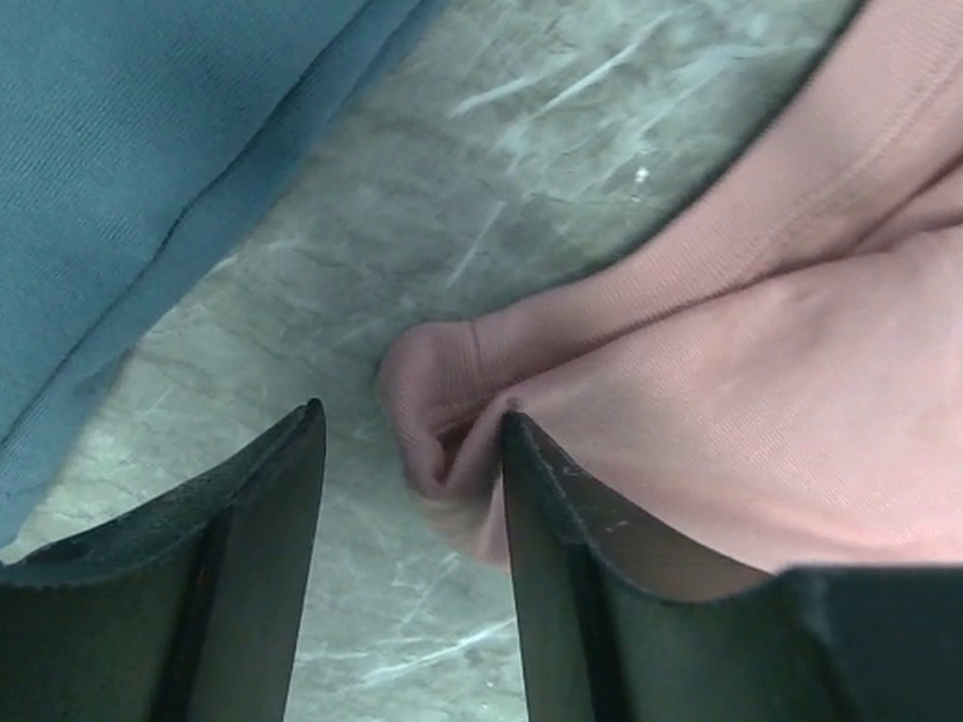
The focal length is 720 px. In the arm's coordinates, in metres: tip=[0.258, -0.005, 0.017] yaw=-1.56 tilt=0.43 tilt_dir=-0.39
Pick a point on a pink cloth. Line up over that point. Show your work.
Pink cloth: at (798, 376)
Going straight down, the gripper lands at: (411, 420)
Offset right in the picture ≈ 0.081 m
Offset up in the picture ≈ 0.008 m
Picture right, in the arm's axes = (cos(yaw), sin(yaw)) = (cos(-1.56), sin(-1.56)) = (0.011, -1.000)
Picture up, in the arm's axes = (-sin(yaw), cos(yaw)) = (1.000, 0.011)
Move = offset right * picture right + offset up * picture up = 0.081 * (0.011, -1.000) + 0.008 * (1.000, 0.011) = (0.009, -0.081) m
New position = tip + move = (0.258, -0.005) + (0.009, -0.081) = (0.267, -0.086) m
Distance to move = sqrt(0.009^2 + (-0.081)^2) = 0.081 m
Lined up before the move (within 0.02 m)? 0.081 >= 0.02, so no
